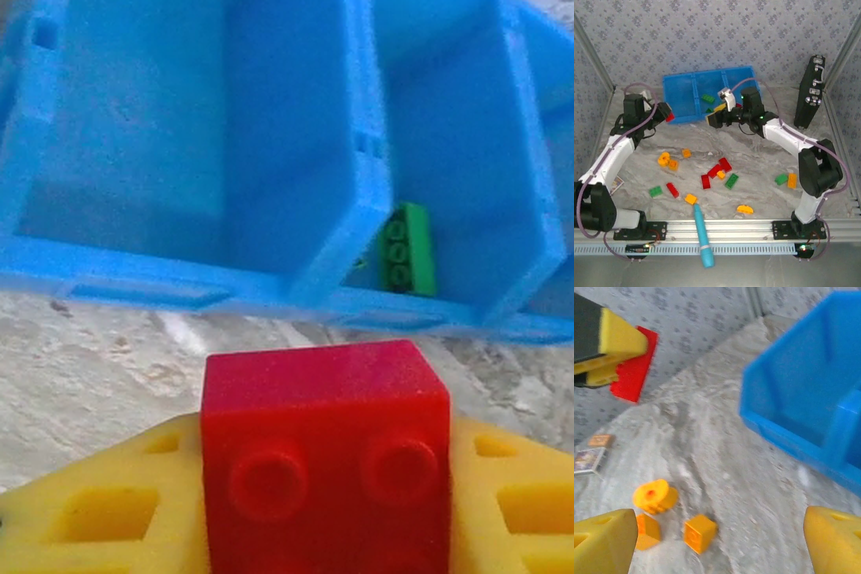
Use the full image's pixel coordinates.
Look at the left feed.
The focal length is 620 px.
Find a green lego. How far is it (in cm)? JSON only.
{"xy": [406, 250], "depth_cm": 41.3}
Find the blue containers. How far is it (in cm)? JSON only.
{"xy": [167, 272], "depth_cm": 26.9}
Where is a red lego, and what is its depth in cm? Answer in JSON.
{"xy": [324, 466], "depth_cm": 7.5}
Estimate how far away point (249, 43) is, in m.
0.380
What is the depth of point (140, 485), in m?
0.071
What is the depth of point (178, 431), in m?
0.084
